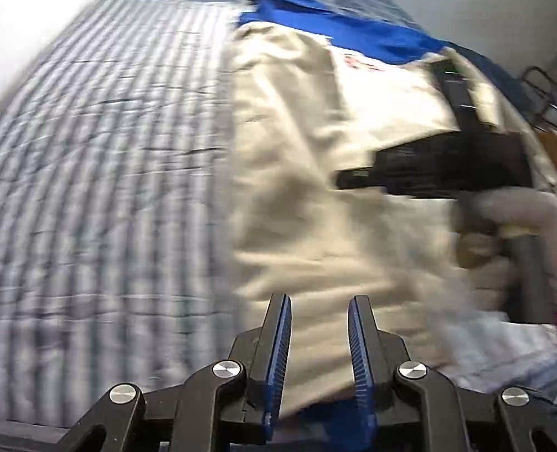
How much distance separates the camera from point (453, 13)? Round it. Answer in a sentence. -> I'd say 157 centimeters.
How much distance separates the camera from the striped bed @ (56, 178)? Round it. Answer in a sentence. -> I'd say 24 centimeters.
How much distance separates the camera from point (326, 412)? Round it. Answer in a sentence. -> I'd say 19 centimeters.
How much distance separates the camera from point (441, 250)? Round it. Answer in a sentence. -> I'd say 24 centimeters.
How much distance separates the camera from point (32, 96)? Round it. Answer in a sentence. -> I'd say 28 centimeters.
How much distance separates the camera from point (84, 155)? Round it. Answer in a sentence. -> I'd say 26 centimeters.
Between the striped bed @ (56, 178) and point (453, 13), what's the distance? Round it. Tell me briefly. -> Close to 217 centimeters.
